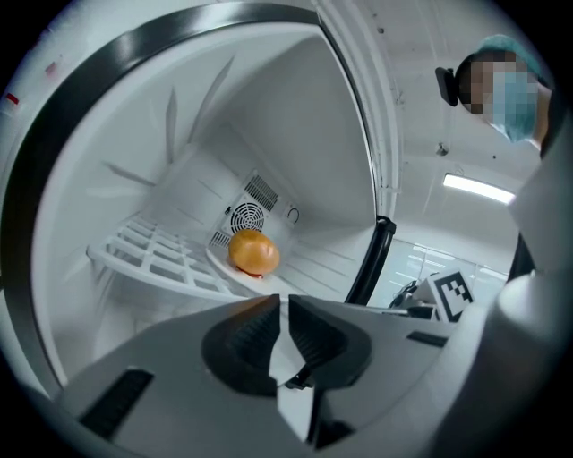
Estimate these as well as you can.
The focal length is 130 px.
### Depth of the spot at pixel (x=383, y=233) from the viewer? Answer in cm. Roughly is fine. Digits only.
30

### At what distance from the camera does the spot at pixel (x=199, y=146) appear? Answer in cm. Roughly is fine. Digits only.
18

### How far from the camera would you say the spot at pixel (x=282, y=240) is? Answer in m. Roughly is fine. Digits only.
0.38

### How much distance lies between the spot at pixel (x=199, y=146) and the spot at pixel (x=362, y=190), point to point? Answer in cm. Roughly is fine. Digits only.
30

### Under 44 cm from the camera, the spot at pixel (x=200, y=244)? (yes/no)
Yes.

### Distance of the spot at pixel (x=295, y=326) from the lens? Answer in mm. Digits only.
95

